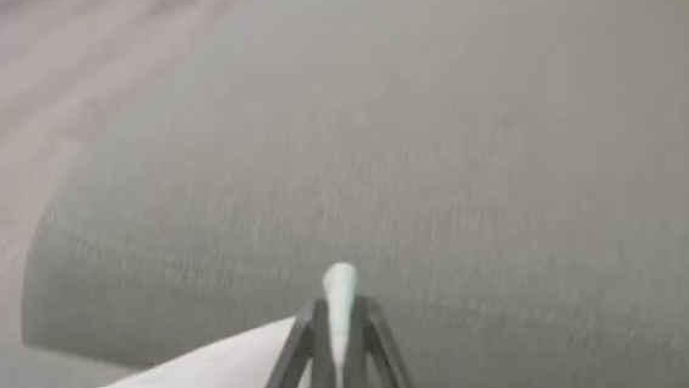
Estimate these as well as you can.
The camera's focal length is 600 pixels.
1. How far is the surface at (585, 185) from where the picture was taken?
~14 inches
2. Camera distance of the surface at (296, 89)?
~17 inches
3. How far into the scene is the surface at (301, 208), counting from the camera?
~13 inches
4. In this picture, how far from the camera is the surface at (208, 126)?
~16 inches
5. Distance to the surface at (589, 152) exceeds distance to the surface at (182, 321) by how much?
~2 inches
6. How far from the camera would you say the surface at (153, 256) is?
~13 inches
